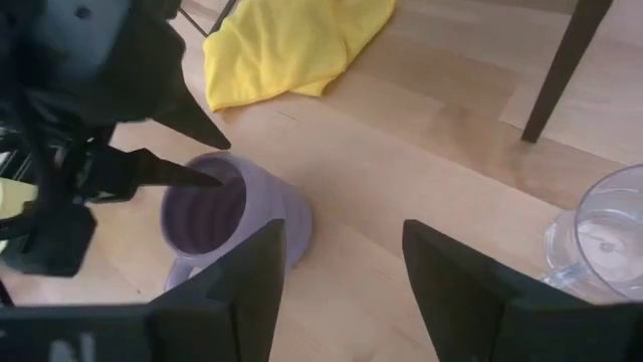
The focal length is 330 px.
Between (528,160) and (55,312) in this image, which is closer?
(55,312)

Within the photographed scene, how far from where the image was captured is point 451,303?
0.256ft

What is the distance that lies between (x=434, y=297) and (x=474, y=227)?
0.194 metres

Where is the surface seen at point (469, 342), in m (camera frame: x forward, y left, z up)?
(0.071, -0.032, -0.035)

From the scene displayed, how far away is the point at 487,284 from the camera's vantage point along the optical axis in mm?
66

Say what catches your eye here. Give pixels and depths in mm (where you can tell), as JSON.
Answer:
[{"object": "yellow cloth", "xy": [291, 45], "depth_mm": 355}, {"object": "tiny clear glass", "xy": [603, 236]}]

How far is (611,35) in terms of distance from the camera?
0.258 m

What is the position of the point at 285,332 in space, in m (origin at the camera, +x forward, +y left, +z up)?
(0.289, 0.033, -0.133)

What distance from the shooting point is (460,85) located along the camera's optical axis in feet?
0.967

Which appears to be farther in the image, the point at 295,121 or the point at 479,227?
the point at 295,121

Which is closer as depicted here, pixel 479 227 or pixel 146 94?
pixel 146 94

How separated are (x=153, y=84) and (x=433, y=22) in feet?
0.919

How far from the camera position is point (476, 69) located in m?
0.293

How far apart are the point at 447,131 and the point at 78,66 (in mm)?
260

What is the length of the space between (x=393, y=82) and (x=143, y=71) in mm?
238

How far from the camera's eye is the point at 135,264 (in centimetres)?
37.8

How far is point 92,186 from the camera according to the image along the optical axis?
170 millimetres

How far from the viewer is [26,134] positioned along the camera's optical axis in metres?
0.153
